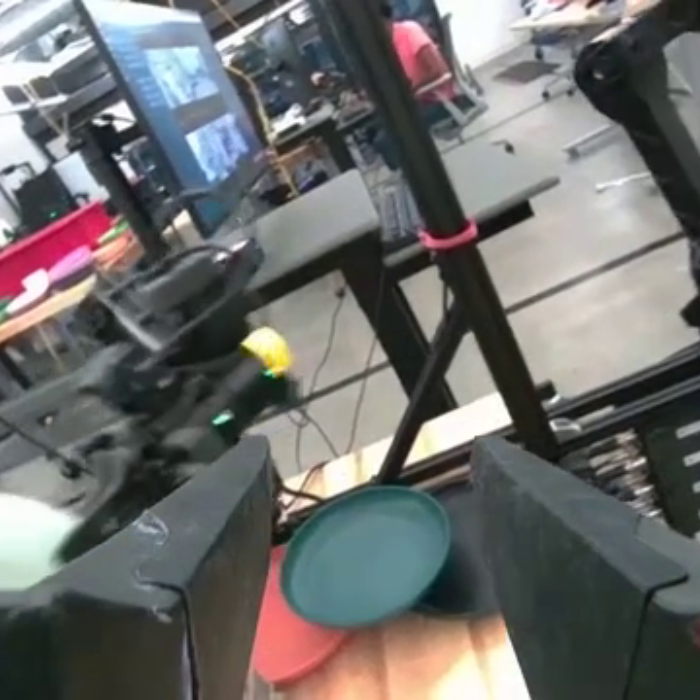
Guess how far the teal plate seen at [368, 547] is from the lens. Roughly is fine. 71 centimetres
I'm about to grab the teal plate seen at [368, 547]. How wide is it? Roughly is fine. 18 centimetres
